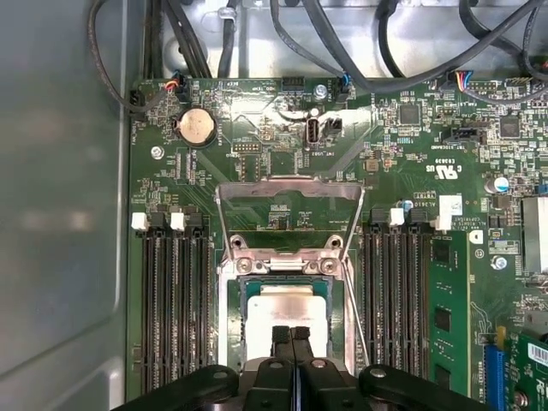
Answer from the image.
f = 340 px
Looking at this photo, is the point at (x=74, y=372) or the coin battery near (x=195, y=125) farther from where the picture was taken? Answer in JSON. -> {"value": "coin battery near (x=195, y=125)"}
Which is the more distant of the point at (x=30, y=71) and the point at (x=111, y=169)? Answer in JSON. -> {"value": "point at (x=111, y=169)"}
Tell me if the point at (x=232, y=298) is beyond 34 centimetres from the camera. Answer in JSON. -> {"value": false}
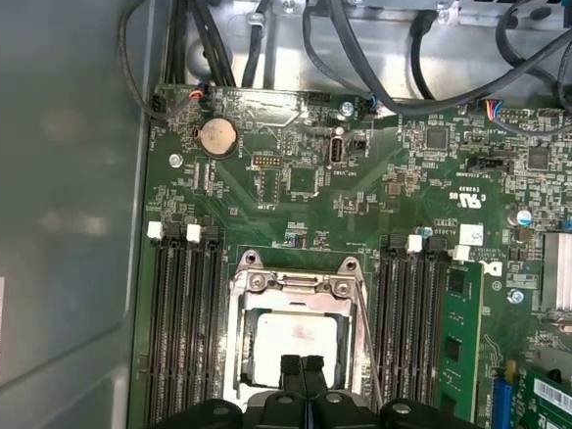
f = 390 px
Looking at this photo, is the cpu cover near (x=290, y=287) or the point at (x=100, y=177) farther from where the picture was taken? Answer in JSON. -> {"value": "cpu cover near (x=290, y=287)"}
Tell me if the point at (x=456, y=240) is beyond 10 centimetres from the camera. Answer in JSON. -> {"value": true}
